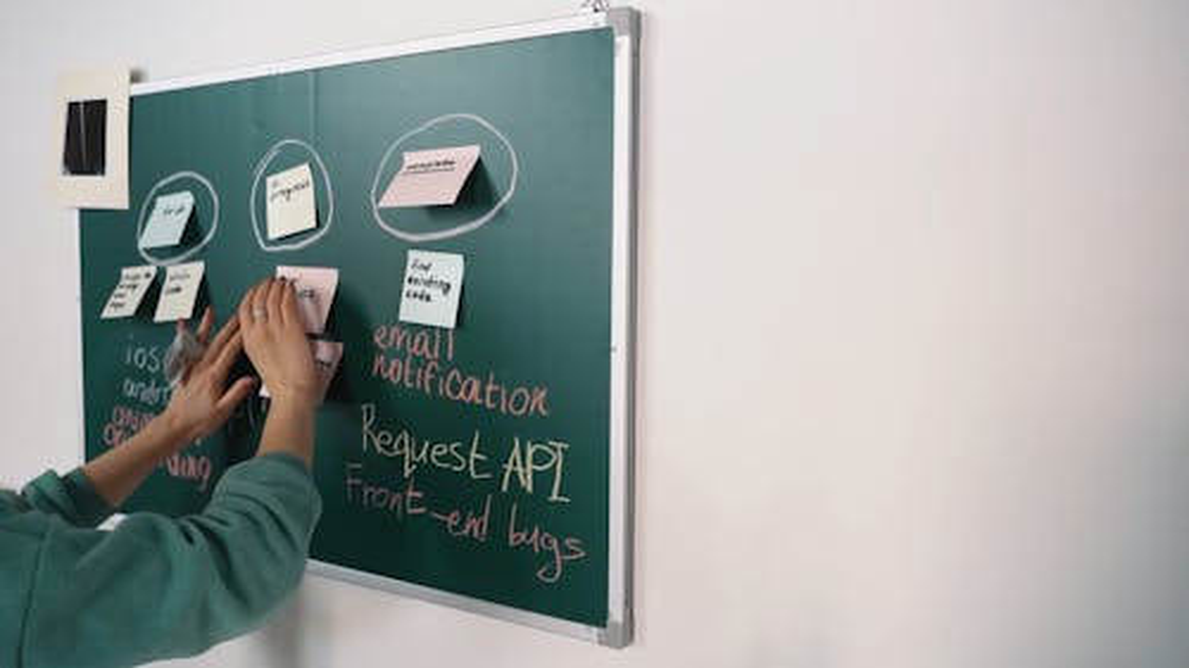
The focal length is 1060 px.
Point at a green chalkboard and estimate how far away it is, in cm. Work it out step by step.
Location: (405, 395)
Edges: (286, 67), (609, 643)
Span in pixels = √((609 - 286)² + (643 - 67)²) = 660 px
True span ≈ 55.8 cm
Distance from the camera = focal length × true span / span in pixels = 1060 × 55.8 / 660 = 89.6 cm
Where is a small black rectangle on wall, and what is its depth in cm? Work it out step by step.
Location: (86, 139)
Edges: (82, 174), (89, 101)
Span in pixels = √((89 - 82)² + (174 - 101)²) = 73 px
True span ≈ 7.9 cm
Distance from the camera = focal length × true span / span in pixels = 1060 × 7.9 / 73 = 114.7 cm
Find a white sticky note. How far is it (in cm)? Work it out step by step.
Location: (431, 177)
Edges: (381, 203), (476, 153)
Span in pixels = √((476 - 381)² + (203 - 153)²) = 107 px
True span ≈ 8.9 cm
Distance from the camera = focal length × true span / span in pixels = 1060 × 8.9 / 107 = 88.2 cm
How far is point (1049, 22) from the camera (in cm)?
68.9
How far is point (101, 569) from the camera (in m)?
0.663
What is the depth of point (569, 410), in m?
0.844
